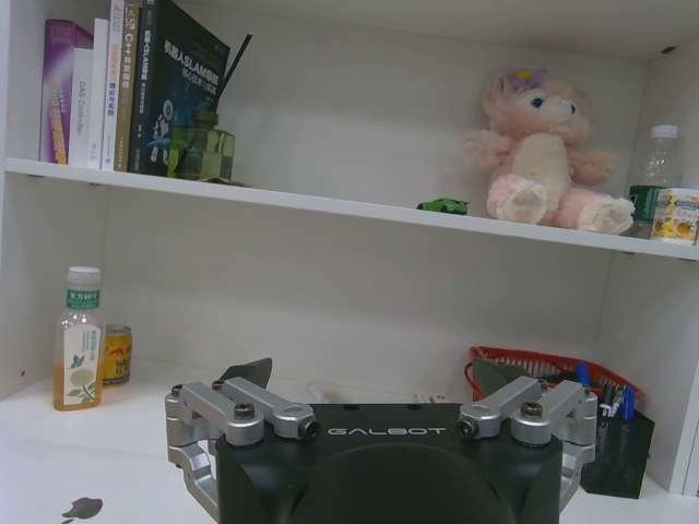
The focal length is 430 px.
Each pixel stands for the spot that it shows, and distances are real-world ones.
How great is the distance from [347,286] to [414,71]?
414mm

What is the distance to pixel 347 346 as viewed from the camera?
0.837m

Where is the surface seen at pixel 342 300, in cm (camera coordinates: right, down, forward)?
(-1.8, 6.2, 82.8)

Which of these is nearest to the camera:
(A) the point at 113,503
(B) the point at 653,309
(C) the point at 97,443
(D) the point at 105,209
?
(A) the point at 113,503

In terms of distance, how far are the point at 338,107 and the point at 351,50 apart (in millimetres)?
103

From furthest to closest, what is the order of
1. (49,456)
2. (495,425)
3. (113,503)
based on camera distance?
1. (49,456)
2. (113,503)
3. (495,425)

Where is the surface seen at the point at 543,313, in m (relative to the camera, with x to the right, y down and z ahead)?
(0.368, 0.087, 0.824)

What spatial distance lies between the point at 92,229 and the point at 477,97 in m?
0.746

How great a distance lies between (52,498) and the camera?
17.13 inches

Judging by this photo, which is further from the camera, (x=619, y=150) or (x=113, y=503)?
(x=619, y=150)

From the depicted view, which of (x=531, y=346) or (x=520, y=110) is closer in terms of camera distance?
(x=520, y=110)

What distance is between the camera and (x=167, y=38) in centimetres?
62.6

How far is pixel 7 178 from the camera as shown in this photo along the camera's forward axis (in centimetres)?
57.9

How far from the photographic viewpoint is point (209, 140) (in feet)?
2.213

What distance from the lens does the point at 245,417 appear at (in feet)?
0.432

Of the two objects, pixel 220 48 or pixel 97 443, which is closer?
pixel 97 443

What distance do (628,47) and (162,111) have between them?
0.774 m

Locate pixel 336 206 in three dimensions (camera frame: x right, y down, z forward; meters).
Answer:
(-0.020, -0.081, 0.569)

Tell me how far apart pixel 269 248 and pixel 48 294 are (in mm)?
366

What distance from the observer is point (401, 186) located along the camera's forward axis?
0.801 m

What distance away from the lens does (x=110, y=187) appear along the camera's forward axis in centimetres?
81.2

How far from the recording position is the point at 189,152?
0.680 meters

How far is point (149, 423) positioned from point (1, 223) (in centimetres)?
34.2
